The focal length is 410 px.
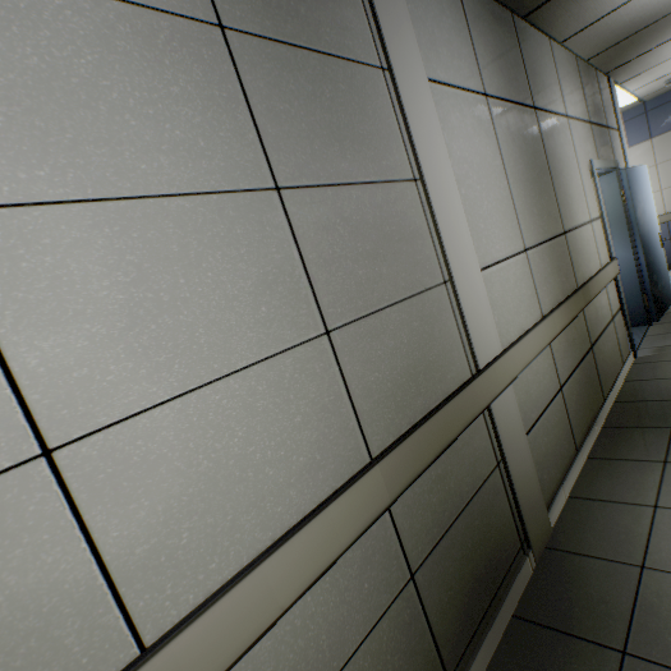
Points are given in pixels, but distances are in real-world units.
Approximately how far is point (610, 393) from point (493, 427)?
7.39 ft

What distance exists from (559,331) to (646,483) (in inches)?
43.1

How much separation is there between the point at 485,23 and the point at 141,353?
310 cm

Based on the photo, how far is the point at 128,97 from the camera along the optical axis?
3.55ft

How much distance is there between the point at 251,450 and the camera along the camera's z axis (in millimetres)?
1139

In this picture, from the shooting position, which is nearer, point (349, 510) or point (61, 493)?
point (61, 493)

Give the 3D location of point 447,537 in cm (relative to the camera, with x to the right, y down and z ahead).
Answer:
(48, 86, 166)

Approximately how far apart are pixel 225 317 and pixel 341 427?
20.9 inches

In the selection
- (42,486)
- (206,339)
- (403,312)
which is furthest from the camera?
(403,312)

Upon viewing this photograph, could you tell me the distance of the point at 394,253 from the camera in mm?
1710

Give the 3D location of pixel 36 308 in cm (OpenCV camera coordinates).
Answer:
(-60, -5, 88)

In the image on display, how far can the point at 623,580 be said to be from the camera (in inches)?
71.8

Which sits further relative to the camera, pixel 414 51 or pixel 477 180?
pixel 477 180

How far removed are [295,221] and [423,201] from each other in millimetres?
807

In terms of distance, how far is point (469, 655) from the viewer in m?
1.64

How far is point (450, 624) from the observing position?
5.21 feet

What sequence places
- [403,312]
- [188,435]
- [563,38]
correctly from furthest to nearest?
[563,38], [403,312], [188,435]

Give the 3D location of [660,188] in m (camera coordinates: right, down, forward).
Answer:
(6.48, -2.92, 7.85)

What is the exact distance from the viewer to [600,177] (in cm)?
512

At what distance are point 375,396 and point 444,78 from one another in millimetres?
1835

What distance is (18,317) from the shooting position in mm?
861

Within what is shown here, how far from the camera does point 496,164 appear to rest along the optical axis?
2.56 meters
